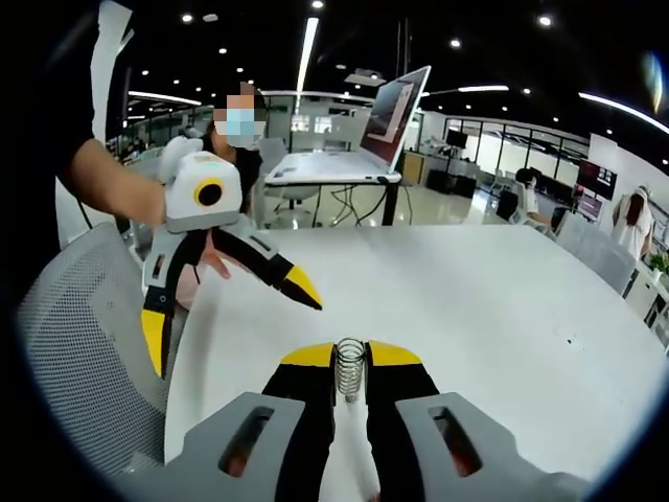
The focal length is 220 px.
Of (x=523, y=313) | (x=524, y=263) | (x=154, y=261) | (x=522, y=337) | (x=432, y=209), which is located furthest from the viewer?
(x=432, y=209)

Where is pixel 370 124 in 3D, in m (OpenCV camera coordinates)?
(0.083, -0.376, 0.604)

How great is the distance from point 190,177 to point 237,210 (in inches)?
2.46

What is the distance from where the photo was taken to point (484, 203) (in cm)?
423.1

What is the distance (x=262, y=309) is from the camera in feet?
0.937

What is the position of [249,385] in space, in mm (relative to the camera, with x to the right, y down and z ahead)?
(-98, 143, 183)

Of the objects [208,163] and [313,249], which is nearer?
[208,163]

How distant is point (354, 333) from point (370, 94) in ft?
19.642

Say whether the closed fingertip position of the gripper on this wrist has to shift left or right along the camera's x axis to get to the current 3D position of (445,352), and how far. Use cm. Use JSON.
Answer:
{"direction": "right", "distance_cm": 12.6}

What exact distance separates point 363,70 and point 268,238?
5440mm

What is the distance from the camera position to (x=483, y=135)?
4465 mm

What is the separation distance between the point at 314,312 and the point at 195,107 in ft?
20.047

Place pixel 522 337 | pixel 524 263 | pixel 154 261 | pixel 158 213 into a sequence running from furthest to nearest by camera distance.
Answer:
pixel 524 263 → pixel 522 337 → pixel 158 213 → pixel 154 261

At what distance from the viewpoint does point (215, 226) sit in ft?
0.646

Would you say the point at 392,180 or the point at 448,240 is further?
the point at 448,240

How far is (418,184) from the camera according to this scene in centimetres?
447.9

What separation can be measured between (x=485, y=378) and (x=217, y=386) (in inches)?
12.16

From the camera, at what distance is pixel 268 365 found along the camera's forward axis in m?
0.210

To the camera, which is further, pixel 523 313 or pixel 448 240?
pixel 448 240

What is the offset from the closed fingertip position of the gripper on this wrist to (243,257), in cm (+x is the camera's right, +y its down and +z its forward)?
(-10.5, -5.2, 8.2)

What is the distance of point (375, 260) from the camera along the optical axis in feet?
1.392

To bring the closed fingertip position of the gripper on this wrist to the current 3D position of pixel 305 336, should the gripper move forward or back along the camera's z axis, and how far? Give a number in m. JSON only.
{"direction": "forward", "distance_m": 0.129}

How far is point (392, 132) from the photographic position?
16.61 inches

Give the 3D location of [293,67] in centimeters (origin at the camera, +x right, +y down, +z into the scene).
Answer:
(-112.5, -403.2, 365.7)

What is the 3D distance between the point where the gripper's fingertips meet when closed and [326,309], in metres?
0.180

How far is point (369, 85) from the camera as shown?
439.8 centimetres

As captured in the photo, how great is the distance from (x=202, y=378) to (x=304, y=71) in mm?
5626
